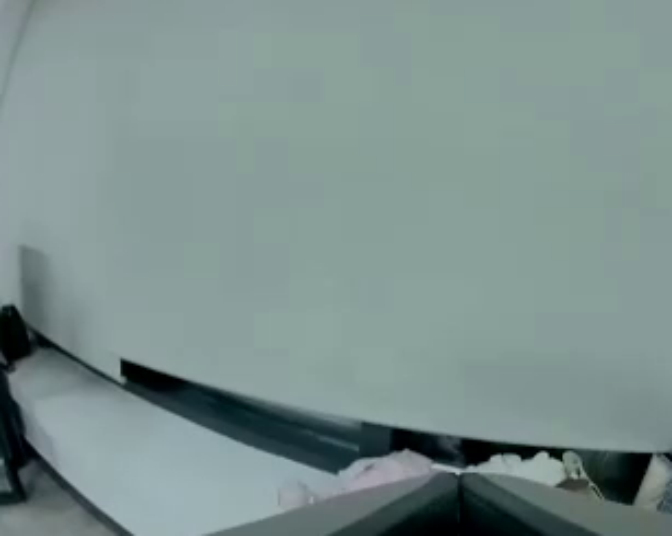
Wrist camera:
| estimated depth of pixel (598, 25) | 44.2 centimeters |
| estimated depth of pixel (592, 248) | 48.4 centimeters |
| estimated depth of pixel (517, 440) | 56.7 centimeters |
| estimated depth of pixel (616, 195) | 45.8 centimeters |
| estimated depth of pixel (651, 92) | 41.1 centimeters |
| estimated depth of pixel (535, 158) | 51.4 centimeters |
